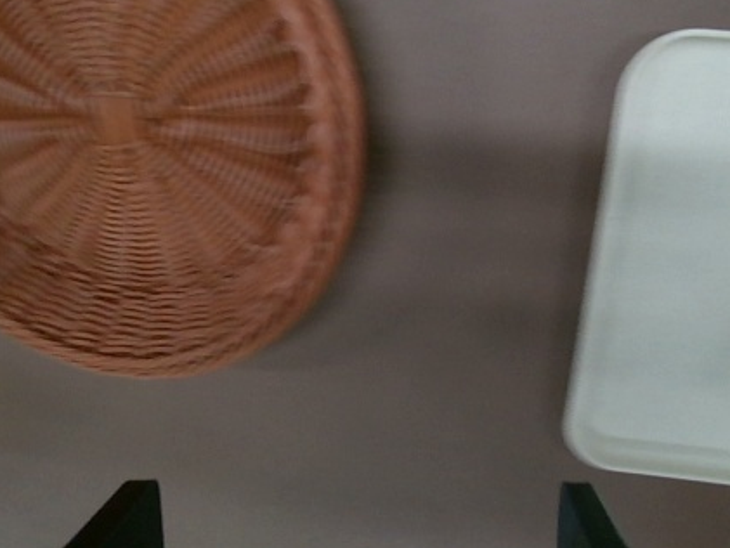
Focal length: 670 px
How much more must the gripper move forward for its fingers to be level with the tray located at column 723, row 248, in centimeters? Roughly is fine.
=> The tray located at column 723, row 248 is 22cm ahead.
Does aligning the hand with the tray located at column 723, row 248 involve moving right? Write 1 for yes and 0 for no.
=> 1
